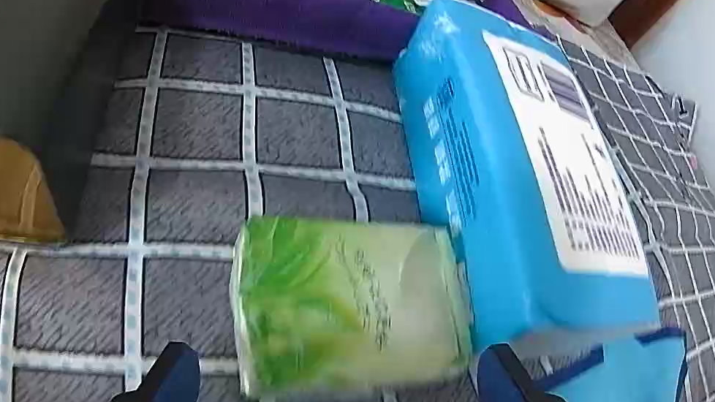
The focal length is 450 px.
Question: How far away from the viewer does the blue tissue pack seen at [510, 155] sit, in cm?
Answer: 14.8 cm

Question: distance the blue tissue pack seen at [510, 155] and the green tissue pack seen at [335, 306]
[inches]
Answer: 3.1 in

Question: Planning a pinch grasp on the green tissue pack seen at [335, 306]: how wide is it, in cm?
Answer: 5.4 cm

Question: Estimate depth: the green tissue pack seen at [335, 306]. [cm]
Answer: 13.6 cm

